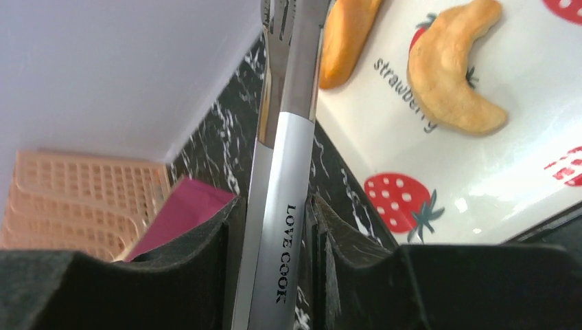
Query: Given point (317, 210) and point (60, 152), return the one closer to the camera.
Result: Point (317, 210).
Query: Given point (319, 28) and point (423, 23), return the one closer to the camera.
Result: Point (319, 28).
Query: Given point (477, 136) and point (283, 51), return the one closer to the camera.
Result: Point (283, 51).
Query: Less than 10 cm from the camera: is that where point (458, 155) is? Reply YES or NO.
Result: NO.
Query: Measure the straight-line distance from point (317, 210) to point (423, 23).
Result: Roughly 28.2 cm.
